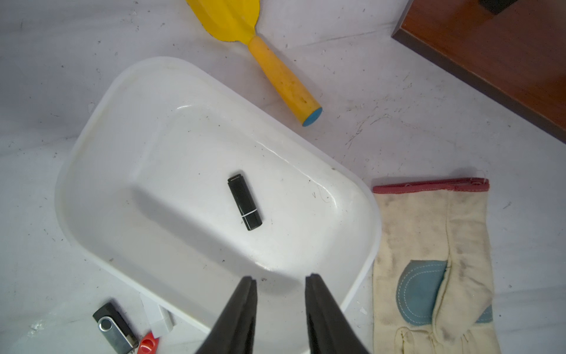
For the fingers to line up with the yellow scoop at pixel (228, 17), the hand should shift 2.2 in to the left.
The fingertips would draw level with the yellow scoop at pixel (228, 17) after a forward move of 7.6 in.
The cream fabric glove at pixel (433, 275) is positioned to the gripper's right.
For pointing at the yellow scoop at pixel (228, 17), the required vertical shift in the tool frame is up.
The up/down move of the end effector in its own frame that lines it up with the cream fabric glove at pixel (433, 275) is 4.2 in down.
